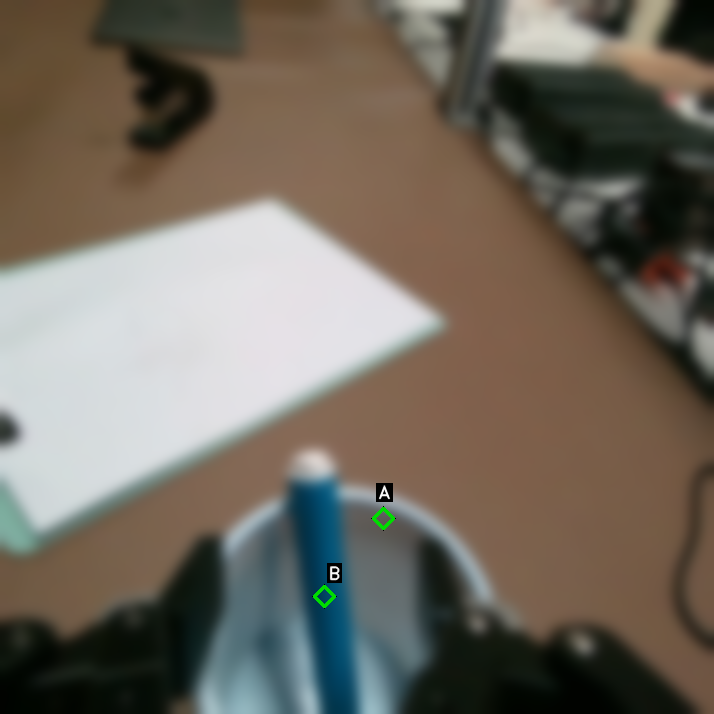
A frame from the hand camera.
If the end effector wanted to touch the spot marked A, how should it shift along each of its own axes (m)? right 0.018 m / up 0.001 m / forward 0.034 m
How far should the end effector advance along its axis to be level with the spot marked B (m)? 0.010 m
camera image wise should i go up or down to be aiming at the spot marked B down
